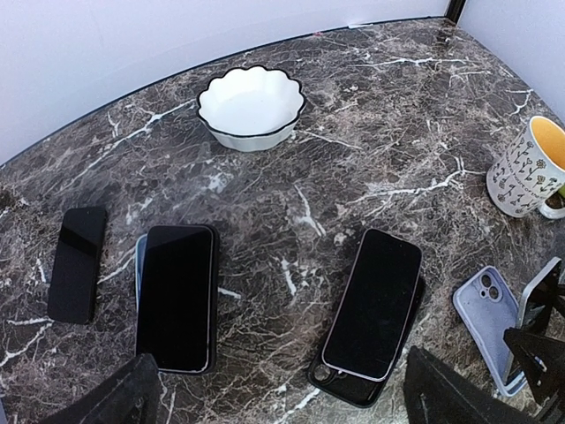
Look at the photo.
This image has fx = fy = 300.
Taking depth into account, the surface at (341, 284) and the surface at (142, 140) are 32.7 cm apart.
Going straight from the surface at (120, 156) to the surface at (211, 41) covers 26.0 cm.
Between the surface at (120, 156) and the surface at (211, 41), the one that lies farther from the camera is the surface at (211, 41).
